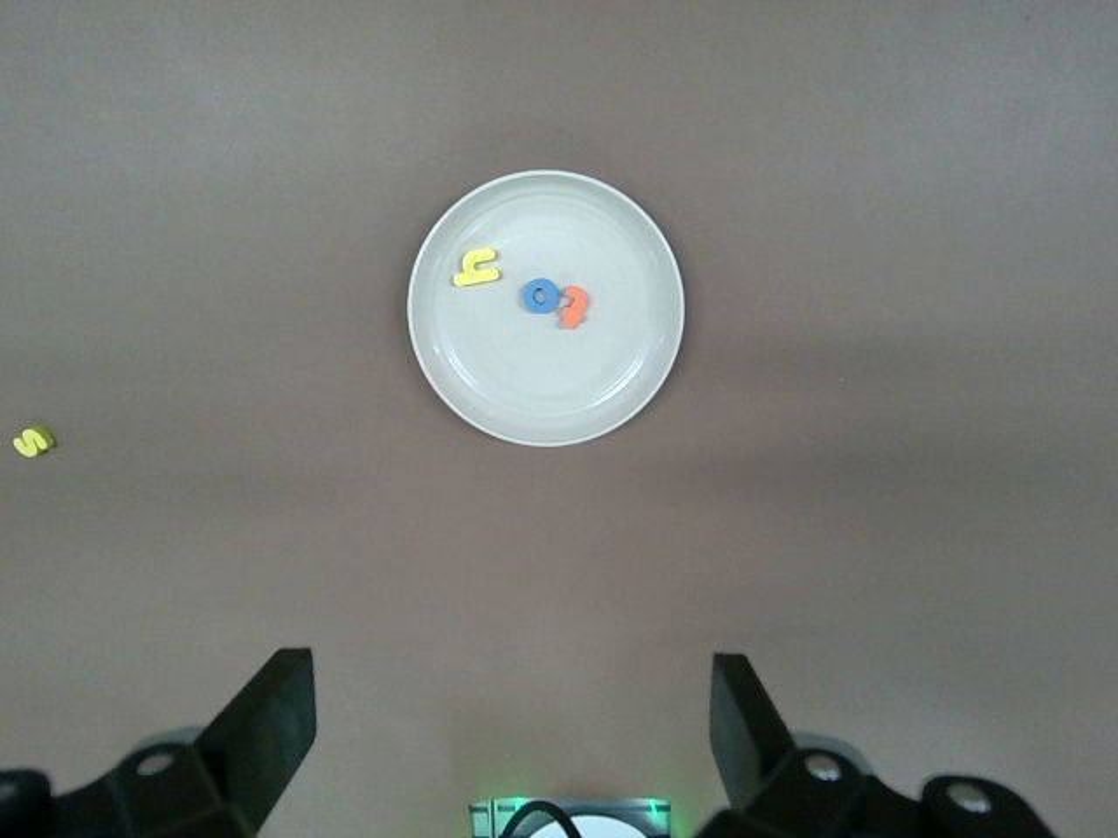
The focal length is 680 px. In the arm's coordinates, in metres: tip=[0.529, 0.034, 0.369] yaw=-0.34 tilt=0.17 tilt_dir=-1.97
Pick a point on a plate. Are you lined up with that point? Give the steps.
Plate: at (530, 379)
Spot straight below the gripper: (548, 362)
Offset right in the picture ≈ -0.015 m
Offset up in the picture ≈ -0.013 m
Picture right, in the arm's axes = (cos(yaw), sin(yaw)) = (cos(-0.34), sin(-0.34)) = (0.943, -0.333)
Picture up, in the arm's axes = (-sin(yaw), cos(yaw)) = (0.333, 0.943)
Move = offset right × picture right + offset up × picture up = -0.015 × (0.943, -0.333) + (-0.013) × (0.333, 0.943) = (-0.018, -0.007) m
Goal = tip + move = (0.529, 0.034) + (-0.018, -0.007) = (0.511, 0.027) m
Distance to move = √((-0.018)² + (-0.007)²) = 0.019 m
Lined up (within 0.02 m)? 0.019 < 0.02, so yes
